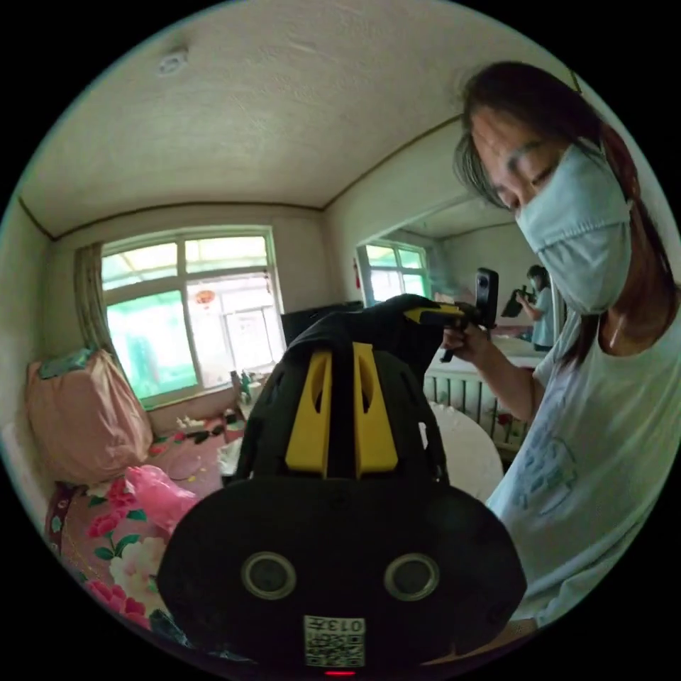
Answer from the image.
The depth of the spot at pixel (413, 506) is 4 centimeters.
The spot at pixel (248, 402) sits 158 centimeters from the camera.
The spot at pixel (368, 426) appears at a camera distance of 7 centimeters.
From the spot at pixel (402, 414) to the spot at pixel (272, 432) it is 5 centimeters.
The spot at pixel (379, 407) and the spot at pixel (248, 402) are 178 centimeters apart.
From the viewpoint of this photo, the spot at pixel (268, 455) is 6 centimeters away.
